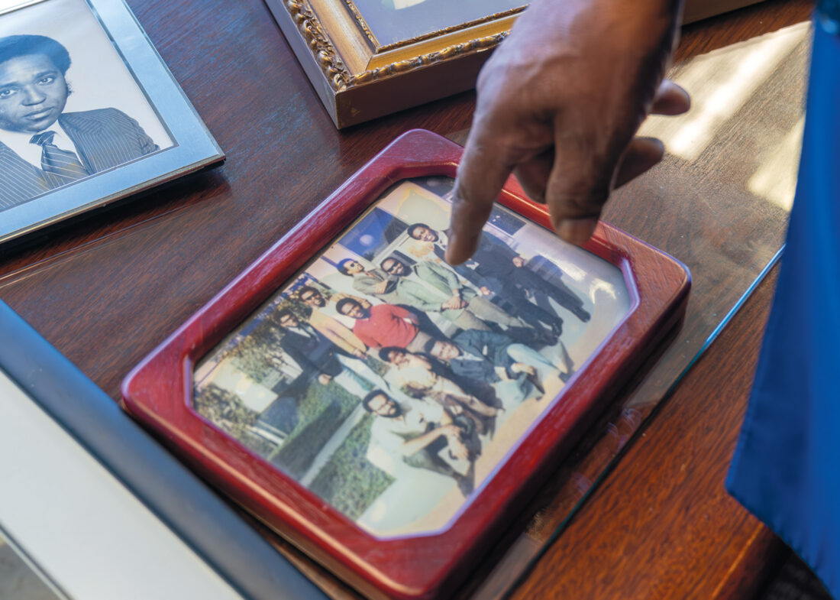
the group photograph near <411, 358> depth (from camera) (inches): 22.5
